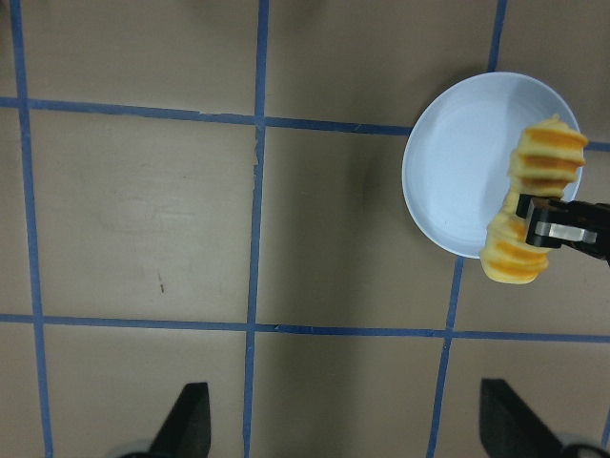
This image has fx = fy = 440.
1. In the approach direction, what's the distance between the fingertips and the bread at (516,256)? (Unit: inches) Leave out the unit.
7.9
2. Where does the bread at (516,256) sit, left or right, with respect to the gripper?
right
3. Tell me whether the bread at (516,256) is above or below the gripper axis in the wrist view, and how far. (Unit: inches)
up by 0.6
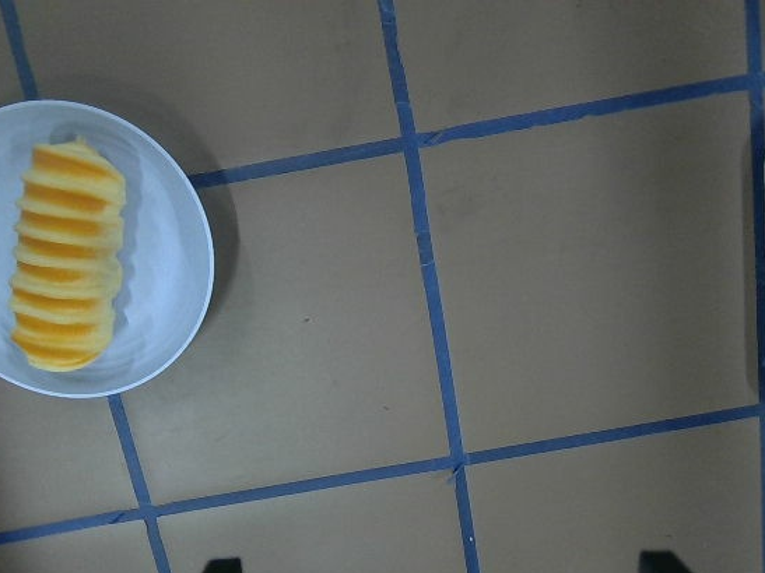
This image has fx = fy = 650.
4. In the approach direction, what's the distance between the fingertips and the bread at (67,255)? (Unit: inches) Leave out the unit.
10.5
5. Where does the bread at (67,255) sit, left or right, with respect to the gripper?
left
6. Tell me whether the bread at (67,255) is above or below the gripper axis in the wrist view, and how far. (Unit: inches)
up by 3.2
